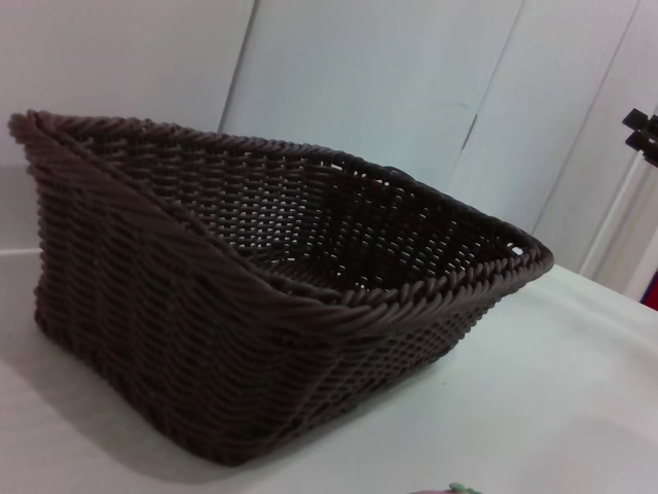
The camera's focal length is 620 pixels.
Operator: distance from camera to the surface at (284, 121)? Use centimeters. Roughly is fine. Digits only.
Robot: 54
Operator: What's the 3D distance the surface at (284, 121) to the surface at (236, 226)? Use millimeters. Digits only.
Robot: 110
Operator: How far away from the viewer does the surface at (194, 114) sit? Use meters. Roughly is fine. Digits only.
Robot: 0.47
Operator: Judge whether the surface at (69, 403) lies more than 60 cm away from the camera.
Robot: no
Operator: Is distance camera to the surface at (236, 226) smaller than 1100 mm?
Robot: yes
